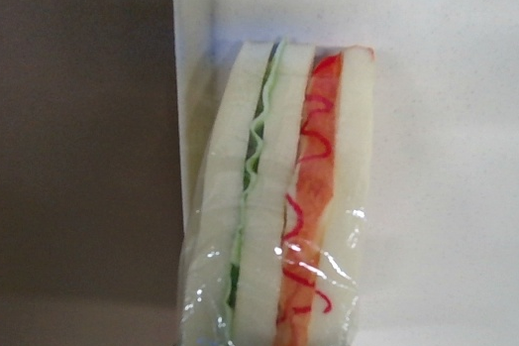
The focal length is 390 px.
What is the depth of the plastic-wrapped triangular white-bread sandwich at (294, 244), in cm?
11.9
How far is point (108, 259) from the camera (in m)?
0.192
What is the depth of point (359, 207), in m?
0.123
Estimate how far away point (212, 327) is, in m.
0.106
